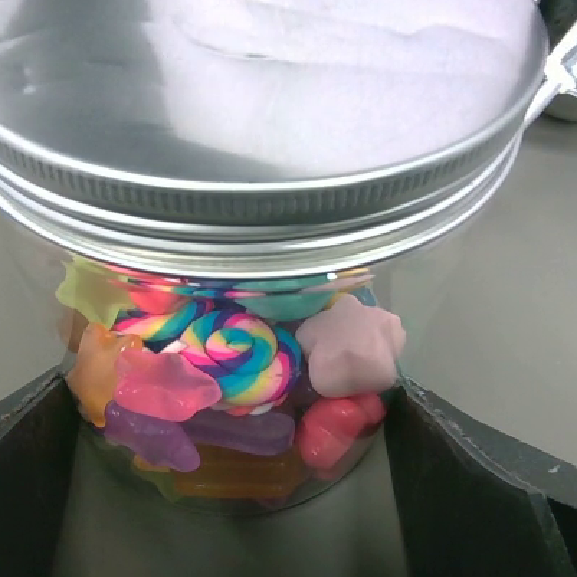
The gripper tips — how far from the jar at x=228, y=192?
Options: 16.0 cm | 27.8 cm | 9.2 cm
9.2 cm

